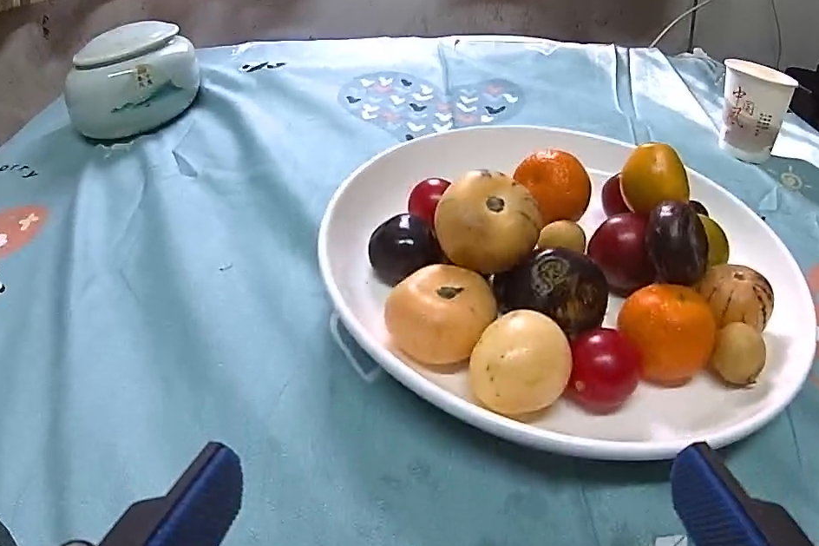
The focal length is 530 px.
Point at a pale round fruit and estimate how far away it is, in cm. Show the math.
Position in the image: (520, 363)
Endpoints: (469, 362), (571, 362)
Size in the image = 571 − 469 = 102 px
Actual size ≈ 3.8 cm
Depth = focal length × actual size / size in the image = 530 × 3.8 / 102 = 19.7 cm
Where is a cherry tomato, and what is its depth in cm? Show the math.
Position in the image: (606, 366)
Endpoints: (599, 413), (610, 329)
Size in the image = √((610 − 599)² + (413 − 329)²) = 85 px
Actual size ≈ 3.4 cm
Depth = focal length × actual size / size in the image = 530 × 3.4 / 85 = 21.2 cm
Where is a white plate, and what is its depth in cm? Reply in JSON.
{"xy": [659, 422], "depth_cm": 20.6}
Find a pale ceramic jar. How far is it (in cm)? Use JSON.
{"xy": [134, 76], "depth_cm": 37.1}
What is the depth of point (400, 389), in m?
0.22
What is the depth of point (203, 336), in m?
0.24
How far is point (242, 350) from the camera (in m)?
0.23
